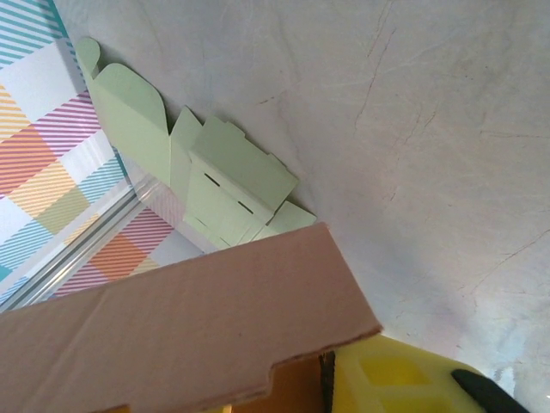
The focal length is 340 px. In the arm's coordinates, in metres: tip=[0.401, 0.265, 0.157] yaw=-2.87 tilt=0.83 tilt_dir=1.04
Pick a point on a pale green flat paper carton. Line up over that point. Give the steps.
Pale green flat paper carton: at (228, 176)
Where the gripper would land: (464, 78)
Offset right in the image ≈ -0.138 m
Offset up in the image ≈ -0.145 m
Image right, in the arm's axes = (cos(yaw), sin(yaw)) = (cos(-2.87), sin(-2.87)) = (-0.963, -0.268)
Image up, in the arm's axes = (-sin(yaw), cos(yaw)) = (0.268, -0.963)
Move = offset right · image right + offset up · image up = -0.138 · (-0.963, -0.268) + (-0.145) · (0.268, -0.963) = (0.094, 0.177) m
Goal = tip + move = (0.401, 0.265) + (0.094, 0.177) = (0.495, 0.442) m
Distance to move = √(0.094² + 0.177²) = 0.200 m
Already lined up (within 0.02 m)? 0.200 ≥ 0.02, so no
